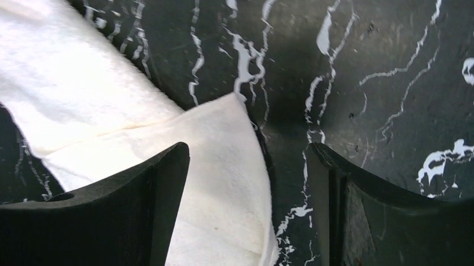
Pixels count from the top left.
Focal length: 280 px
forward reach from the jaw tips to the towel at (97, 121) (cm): 5.4
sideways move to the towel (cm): 11.9 to the left
